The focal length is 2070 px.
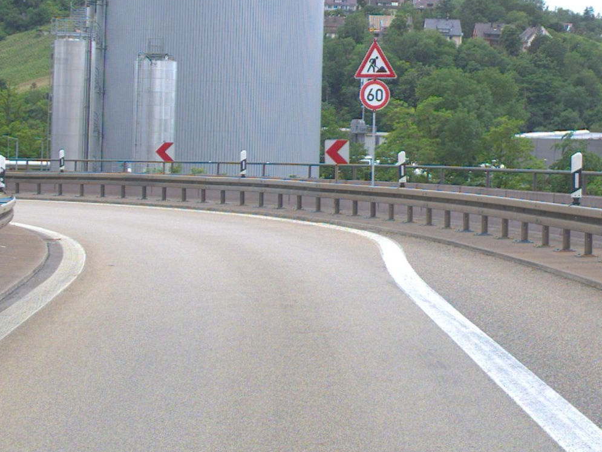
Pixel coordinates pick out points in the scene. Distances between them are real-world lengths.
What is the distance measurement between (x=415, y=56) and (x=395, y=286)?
18673mm

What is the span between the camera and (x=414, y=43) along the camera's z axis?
40.8 meters

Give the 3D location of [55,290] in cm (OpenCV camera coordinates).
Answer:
(-255, 66, 2161)

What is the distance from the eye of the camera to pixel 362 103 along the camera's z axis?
1604 inches

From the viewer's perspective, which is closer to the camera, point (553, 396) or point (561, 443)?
point (561, 443)

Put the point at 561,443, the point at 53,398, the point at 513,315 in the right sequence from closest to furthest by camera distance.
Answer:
the point at 561,443 < the point at 53,398 < the point at 513,315

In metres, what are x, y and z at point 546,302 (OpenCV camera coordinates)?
(2.39, 0.74, 20.18)

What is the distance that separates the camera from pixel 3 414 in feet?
38.2

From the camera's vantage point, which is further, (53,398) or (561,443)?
(53,398)

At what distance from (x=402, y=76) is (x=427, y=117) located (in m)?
0.94

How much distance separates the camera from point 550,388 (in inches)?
518

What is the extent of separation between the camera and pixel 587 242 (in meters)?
27.5

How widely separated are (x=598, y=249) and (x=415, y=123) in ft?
40.9

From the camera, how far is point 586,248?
2749 cm

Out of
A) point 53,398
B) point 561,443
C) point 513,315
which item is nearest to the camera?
point 561,443

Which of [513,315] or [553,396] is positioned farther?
[513,315]

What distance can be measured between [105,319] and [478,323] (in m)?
3.26

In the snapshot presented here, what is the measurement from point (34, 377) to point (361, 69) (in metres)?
27.5

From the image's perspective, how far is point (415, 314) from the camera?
61.9ft

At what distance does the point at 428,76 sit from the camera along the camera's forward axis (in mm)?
40618

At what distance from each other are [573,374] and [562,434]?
2941 millimetres

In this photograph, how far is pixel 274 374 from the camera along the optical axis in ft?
45.5

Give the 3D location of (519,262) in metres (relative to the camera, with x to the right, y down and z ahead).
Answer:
(2.84, 0.47, 26.94)
